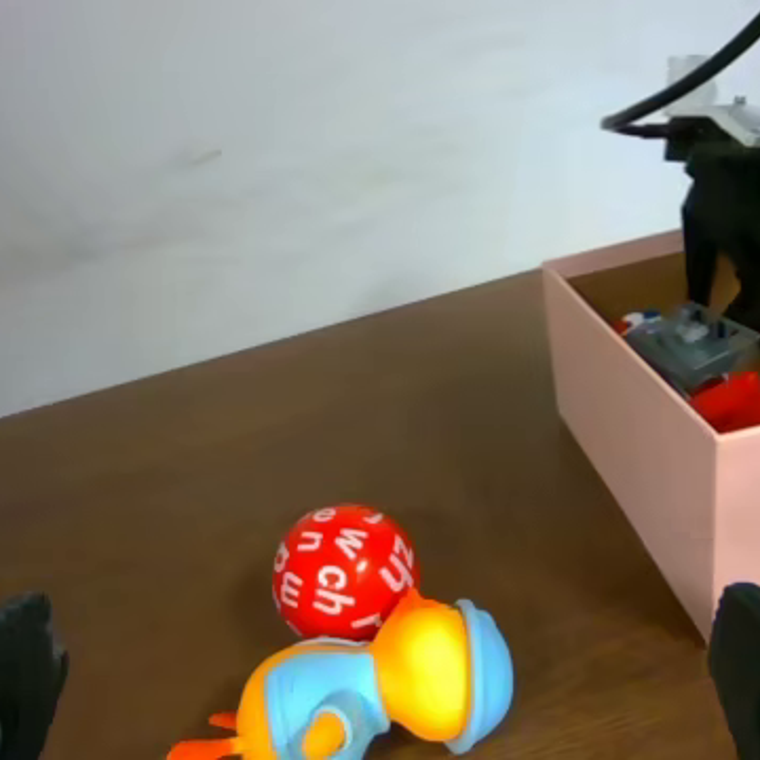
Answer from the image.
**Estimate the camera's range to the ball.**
11.3 inches.

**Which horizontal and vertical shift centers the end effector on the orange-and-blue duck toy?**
0.5 inches right / 5.2 inches down.

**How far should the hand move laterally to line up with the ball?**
0.8 inches left.

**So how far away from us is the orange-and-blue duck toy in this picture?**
9.7 inches.

